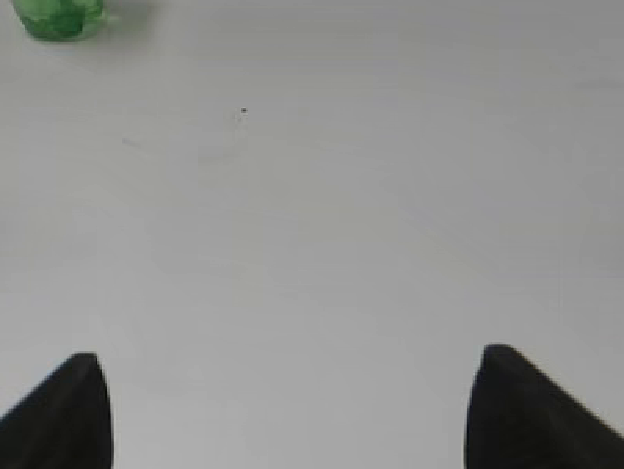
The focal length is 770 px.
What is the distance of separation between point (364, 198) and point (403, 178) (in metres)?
0.028

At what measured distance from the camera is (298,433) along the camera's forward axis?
34.9 centimetres

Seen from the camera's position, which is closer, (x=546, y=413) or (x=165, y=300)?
(x=546, y=413)

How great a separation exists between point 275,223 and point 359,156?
0.071m

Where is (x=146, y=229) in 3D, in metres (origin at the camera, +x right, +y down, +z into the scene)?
(-0.091, -0.003, 0.423)

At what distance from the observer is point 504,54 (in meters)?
0.517

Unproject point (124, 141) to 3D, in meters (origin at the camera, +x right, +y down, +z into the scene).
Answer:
(-0.113, -0.056, 0.465)

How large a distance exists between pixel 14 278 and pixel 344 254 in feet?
0.569

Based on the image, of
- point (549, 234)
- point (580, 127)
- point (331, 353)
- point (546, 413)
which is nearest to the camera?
point (546, 413)

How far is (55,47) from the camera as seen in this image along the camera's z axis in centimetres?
51.9

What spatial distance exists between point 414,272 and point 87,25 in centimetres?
28.7

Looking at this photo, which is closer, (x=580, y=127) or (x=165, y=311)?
(x=165, y=311)

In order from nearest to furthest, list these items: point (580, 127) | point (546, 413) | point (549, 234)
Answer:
point (546, 413)
point (549, 234)
point (580, 127)

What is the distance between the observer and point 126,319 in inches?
15.21

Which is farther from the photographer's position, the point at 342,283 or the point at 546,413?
the point at 342,283

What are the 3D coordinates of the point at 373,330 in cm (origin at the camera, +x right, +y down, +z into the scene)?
(3.1, 4.8, 38.3)

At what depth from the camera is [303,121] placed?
47.7 cm

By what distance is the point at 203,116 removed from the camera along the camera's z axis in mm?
479

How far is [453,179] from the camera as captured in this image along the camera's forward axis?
1.465 feet

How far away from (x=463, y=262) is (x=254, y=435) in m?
0.145

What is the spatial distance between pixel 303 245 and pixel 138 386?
11.5 cm

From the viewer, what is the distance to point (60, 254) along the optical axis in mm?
411

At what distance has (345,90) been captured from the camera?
0.495 m
